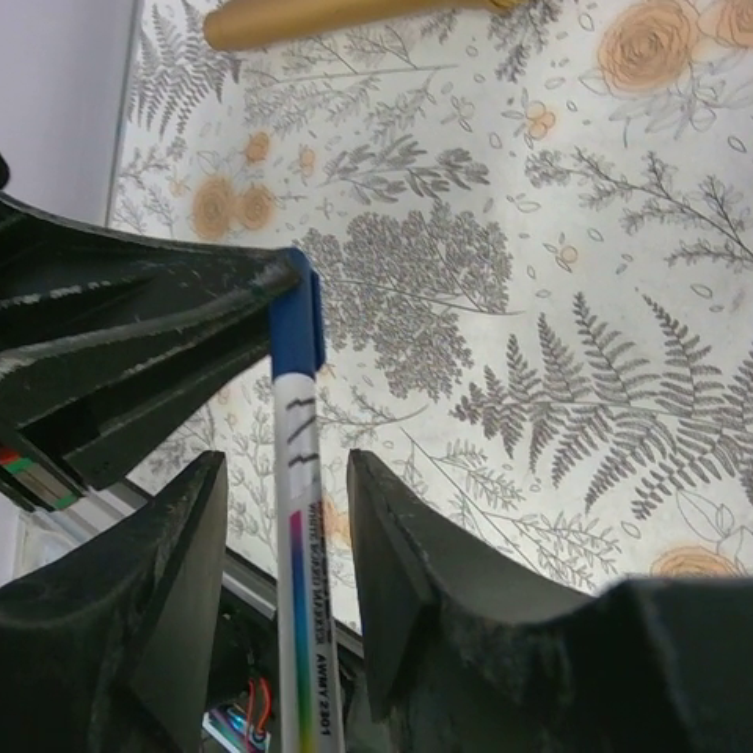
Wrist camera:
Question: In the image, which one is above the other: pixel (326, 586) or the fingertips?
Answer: the fingertips

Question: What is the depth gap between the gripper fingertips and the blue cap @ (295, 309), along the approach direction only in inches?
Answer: 1.7

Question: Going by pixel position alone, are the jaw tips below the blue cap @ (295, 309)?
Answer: yes

